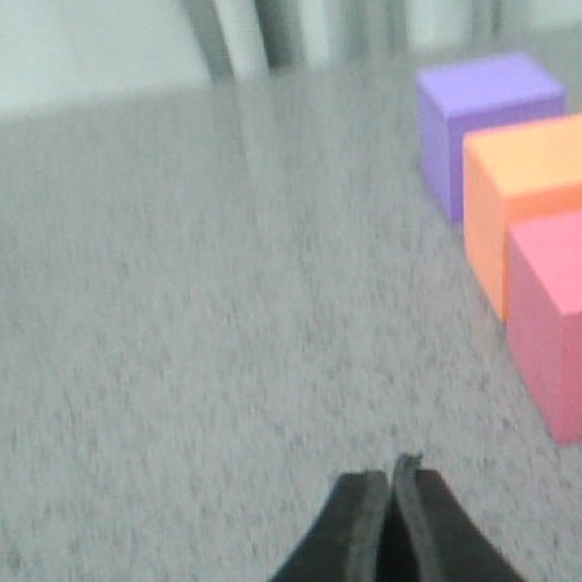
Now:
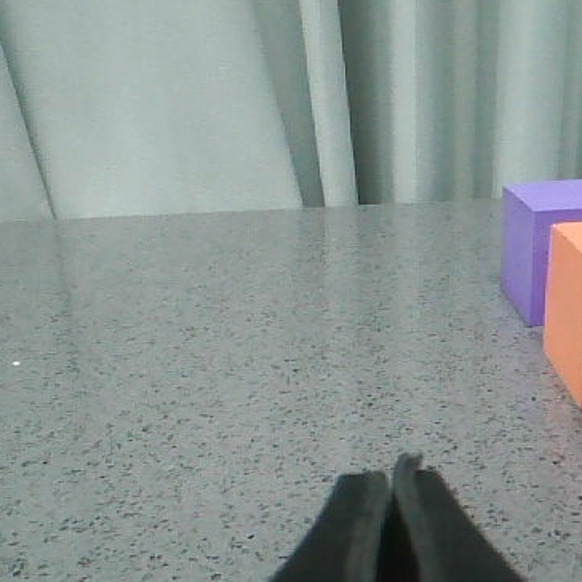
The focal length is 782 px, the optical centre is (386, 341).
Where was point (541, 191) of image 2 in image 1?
[452, 82]
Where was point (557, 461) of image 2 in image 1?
[482, 384]
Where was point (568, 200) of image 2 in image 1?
[478, 96]
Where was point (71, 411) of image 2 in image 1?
[25, 380]
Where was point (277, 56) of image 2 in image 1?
out of view
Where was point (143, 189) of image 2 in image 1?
[38, 86]
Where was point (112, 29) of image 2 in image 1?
out of view
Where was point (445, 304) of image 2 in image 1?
[369, 205]
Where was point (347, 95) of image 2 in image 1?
out of view
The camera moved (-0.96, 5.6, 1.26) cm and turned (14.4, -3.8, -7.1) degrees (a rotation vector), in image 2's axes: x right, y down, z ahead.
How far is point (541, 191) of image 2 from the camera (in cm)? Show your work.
Match in image 1: (452, 82)
Lens distortion: small
Without the rotation = (452, 82) rotated by (-14.4, 3.8, 7.1) degrees = (519, 298)
Parallax in y = 298 − 191 = 107 px
Pixels from centre = 298 − 341 = -43 px
Depth = (focal length × move down − pixels from centre × move ahead) / parallax = (782 × 5.6 − (-43) × 1.26) / 107 = (4379.2 − (-54.18)) / 107 = 4433.38 / 107 = 41.4 cm
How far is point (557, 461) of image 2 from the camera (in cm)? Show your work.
Match in image 1: (482, 384)
Lens distortion: small
Without the rotation = (482, 384) rotated by (-14.4, 3.8, 7.1) degrees = (522, 605)
Parallax in y = 605 − 461 = 144 px
Pixels from centre = 605 − 341 = 264 px
Depth = (focal length × move down − pixels from centre × move ahead) / parallax = (782 × 5.6 − 264 × 1.26) / 144 = (4379.2 − 332.64) / 144 = 4046.56 / 144 = 28.1 cm
